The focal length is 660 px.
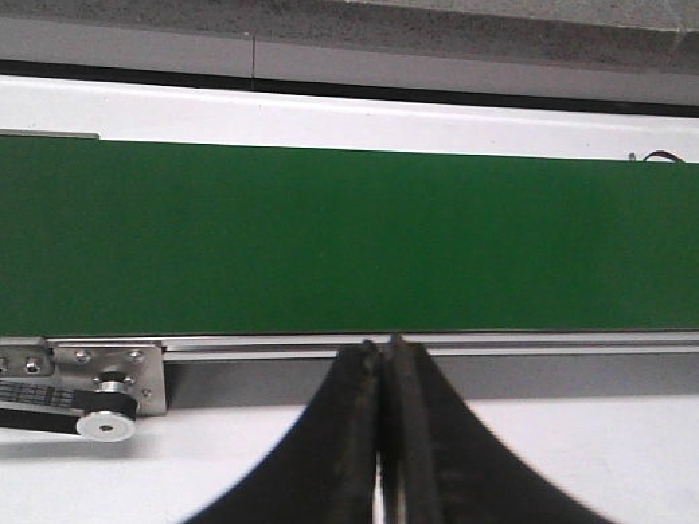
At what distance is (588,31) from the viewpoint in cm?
55.8

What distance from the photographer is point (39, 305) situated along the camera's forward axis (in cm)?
33.5

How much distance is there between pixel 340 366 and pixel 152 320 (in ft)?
0.813

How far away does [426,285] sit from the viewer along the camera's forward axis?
1.215 feet

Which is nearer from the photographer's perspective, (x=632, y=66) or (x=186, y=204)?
(x=186, y=204)

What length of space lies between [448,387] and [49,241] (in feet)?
1.045

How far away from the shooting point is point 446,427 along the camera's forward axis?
0.085 m

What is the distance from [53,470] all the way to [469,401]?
23.4 centimetres

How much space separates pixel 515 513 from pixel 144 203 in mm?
356

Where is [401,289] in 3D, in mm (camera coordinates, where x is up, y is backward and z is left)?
(-15, -366, -29)

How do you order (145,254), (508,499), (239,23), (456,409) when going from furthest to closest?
(239,23), (145,254), (456,409), (508,499)

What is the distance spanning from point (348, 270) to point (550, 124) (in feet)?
1.095

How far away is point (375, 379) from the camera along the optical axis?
0.107 m

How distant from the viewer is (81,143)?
41.6 cm

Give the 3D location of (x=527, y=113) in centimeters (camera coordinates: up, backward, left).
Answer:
(14.2, -61.9, -17.0)

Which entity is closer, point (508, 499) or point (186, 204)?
point (508, 499)

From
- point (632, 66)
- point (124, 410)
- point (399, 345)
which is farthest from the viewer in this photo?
point (632, 66)

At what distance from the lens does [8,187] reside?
1.264ft

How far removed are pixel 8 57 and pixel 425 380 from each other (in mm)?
580

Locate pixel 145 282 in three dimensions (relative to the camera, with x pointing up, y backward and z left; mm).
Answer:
(-11, -351, 106)

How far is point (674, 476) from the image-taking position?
1.263 ft

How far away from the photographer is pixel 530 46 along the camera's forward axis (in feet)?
1.861
